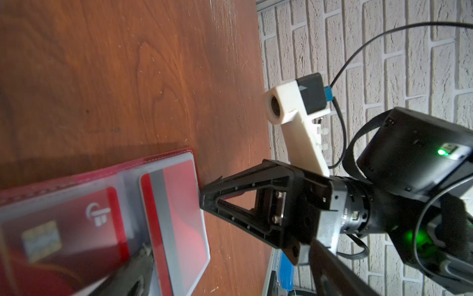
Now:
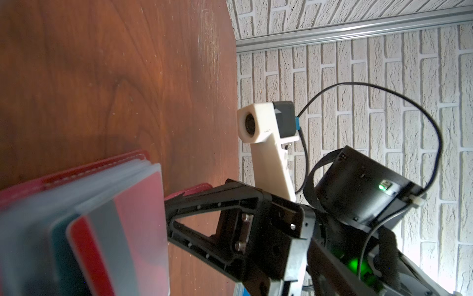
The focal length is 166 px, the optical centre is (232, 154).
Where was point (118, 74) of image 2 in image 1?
[139, 37]
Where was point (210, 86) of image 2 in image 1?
[228, 49]
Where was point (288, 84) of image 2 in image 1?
[319, 34]
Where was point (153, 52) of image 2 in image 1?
[166, 15]
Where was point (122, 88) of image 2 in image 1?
[144, 49]
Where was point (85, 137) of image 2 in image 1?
[123, 88]
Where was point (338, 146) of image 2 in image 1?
[386, 97]
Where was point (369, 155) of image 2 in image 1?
[429, 101]
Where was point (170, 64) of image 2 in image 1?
[184, 26]
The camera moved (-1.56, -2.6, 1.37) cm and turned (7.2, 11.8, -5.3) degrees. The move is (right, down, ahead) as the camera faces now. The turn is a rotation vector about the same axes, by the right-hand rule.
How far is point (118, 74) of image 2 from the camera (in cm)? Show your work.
In image 1: (139, 37)
Lens distortion: small, but non-square pixels can throw off triangulation
Depth by eye ≈ 9.9 cm
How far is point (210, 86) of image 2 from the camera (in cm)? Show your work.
In image 1: (228, 49)
Lens distortion: small, but non-square pixels can throw off triangulation
Depth by eye ≈ 27.7 cm
